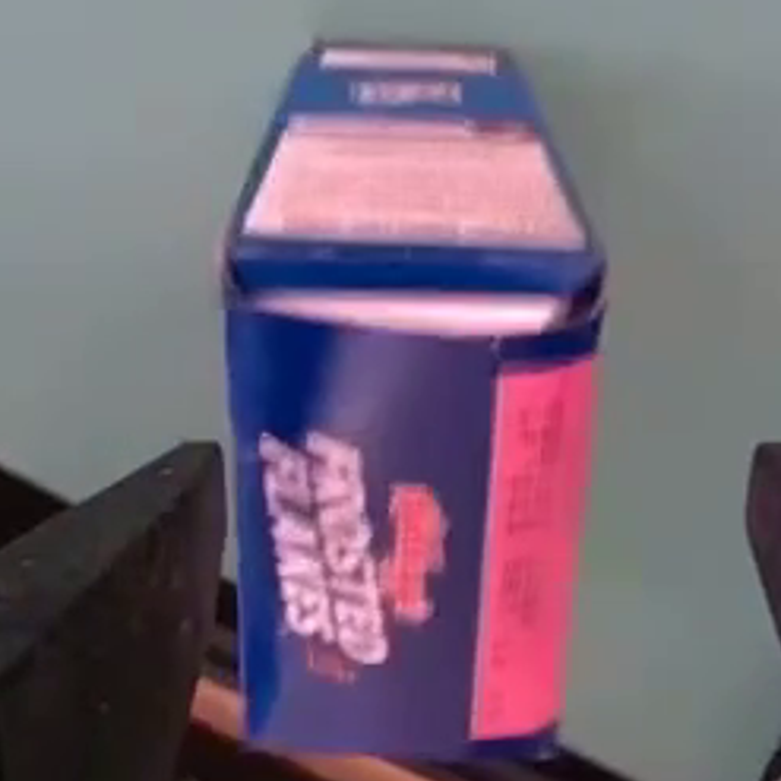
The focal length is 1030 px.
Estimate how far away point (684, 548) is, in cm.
25.4
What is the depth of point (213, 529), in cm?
10.0
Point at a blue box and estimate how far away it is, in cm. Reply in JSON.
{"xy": [409, 409], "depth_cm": 10.5}
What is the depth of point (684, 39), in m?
0.20
